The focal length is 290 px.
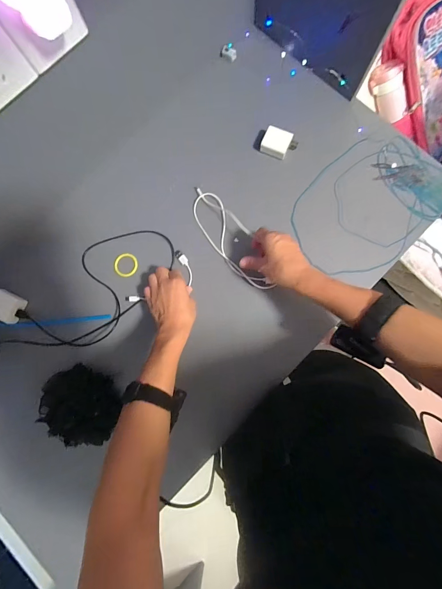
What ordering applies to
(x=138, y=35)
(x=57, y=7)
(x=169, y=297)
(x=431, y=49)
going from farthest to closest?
(x=431, y=49) > (x=138, y=35) > (x=169, y=297) > (x=57, y=7)

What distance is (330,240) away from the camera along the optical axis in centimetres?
52.7

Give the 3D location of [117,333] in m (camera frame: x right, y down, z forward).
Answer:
(-0.181, 0.068, 0.506)

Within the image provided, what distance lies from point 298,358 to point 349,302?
172 millimetres

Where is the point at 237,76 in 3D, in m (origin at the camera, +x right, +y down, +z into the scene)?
(0.033, -0.454, 0.582)

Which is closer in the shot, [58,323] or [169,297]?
[169,297]

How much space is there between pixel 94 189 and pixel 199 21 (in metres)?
0.373

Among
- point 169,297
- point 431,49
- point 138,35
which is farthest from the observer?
point 431,49

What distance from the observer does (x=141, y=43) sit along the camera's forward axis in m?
0.512

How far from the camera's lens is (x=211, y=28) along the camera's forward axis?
1.762 ft

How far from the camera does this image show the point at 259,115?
2.007 ft

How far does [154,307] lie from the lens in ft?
1.508

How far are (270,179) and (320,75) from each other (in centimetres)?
21.0

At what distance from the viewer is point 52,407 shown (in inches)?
18.49

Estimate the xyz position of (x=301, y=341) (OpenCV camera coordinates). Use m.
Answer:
(0.139, 0.080, 0.492)

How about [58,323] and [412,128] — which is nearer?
[58,323]

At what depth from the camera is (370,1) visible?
1.457 feet

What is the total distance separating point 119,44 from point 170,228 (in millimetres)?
341

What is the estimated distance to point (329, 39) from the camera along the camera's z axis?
506 millimetres

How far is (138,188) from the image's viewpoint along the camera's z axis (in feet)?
2.023

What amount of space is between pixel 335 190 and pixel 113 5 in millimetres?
483

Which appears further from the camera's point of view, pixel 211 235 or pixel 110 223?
pixel 110 223

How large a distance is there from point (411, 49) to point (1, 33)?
771mm
